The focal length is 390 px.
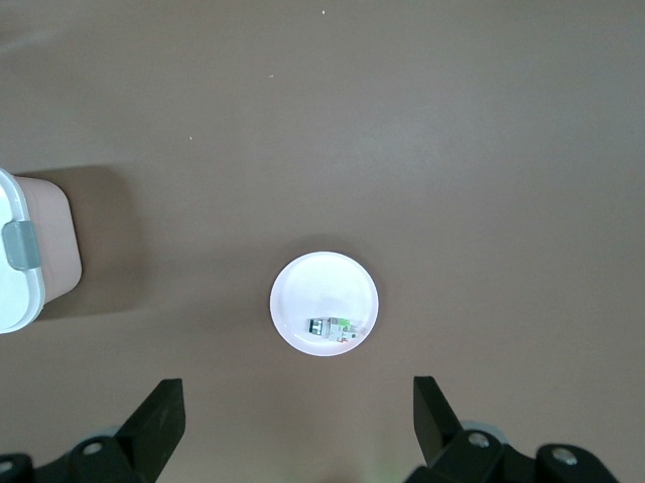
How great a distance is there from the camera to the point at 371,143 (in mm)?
642

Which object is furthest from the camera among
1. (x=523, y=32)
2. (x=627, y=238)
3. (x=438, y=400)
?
(x=627, y=238)

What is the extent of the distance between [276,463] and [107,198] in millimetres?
569

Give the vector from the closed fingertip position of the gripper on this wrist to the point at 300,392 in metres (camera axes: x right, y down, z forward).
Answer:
(-0.033, 0.213, 0.542)

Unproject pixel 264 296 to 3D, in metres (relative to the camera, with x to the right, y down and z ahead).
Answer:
(-0.105, 0.093, 0.682)

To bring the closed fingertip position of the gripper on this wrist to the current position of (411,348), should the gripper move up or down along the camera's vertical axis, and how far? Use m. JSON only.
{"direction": "down", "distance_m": 0.128}

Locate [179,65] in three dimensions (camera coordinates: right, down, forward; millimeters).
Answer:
(-235, -288, 629)

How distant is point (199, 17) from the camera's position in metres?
0.618

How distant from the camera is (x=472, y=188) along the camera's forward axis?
25.56 inches

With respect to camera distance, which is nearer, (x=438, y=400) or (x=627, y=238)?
(x=438, y=400)

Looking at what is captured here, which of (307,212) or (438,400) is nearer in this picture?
(438,400)

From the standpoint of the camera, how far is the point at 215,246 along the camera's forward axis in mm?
670

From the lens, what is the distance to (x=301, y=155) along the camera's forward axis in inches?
25.45

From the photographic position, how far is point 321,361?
697 mm

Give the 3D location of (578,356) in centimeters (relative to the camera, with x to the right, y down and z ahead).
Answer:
(45.2, 20.3, 68.7)

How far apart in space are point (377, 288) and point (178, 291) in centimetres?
34.7

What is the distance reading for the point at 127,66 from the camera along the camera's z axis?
0.630 metres

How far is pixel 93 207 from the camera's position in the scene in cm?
66.4

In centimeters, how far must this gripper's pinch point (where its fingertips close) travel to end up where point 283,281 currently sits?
50.7

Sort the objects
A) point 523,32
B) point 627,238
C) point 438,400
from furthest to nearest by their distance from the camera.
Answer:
point 627,238, point 523,32, point 438,400

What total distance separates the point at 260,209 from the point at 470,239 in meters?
0.359

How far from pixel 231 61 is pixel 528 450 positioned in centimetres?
86.4

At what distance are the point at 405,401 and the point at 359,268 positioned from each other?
10.49 inches

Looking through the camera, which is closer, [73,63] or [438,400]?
[438,400]

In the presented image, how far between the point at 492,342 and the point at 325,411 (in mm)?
324

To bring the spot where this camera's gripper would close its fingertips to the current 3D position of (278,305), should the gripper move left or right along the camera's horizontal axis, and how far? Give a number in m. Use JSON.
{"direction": "left", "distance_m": 0.069}

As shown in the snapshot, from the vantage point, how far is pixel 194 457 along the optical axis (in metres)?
0.728
